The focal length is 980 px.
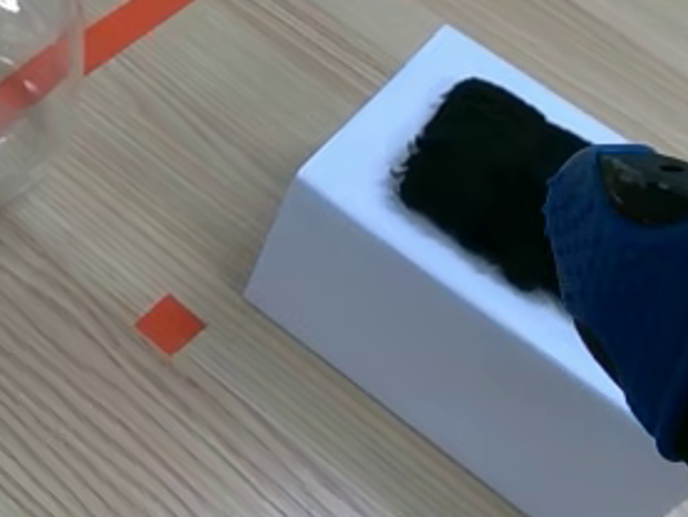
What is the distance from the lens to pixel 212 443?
34.1 centimetres

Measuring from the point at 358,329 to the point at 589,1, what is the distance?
0.988 ft

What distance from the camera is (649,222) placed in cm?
10.3

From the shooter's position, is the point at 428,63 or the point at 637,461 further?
the point at 428,63

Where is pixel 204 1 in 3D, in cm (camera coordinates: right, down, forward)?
(-6.8, -12.6, 46.2)

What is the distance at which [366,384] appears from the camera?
0.37m

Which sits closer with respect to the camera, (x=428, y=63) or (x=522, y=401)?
(x=522, y=401)

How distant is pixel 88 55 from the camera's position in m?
0.42

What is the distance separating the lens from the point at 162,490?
0.33 m

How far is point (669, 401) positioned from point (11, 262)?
29.6 centimetres

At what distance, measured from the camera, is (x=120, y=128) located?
0.40 meters

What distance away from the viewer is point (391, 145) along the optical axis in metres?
0.34

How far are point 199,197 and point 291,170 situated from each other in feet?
0.15

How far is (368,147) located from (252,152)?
9.9 centimetres

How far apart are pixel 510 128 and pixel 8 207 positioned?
0.19m

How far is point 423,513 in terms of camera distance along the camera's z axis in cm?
35.3

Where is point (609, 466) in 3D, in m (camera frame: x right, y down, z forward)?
(0.082, 0.064, 0.323)

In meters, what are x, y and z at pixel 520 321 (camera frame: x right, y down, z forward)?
(0.053, 0.019, 0.311)

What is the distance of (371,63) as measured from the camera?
47.3 cm

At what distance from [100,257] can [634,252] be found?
28.9 cm
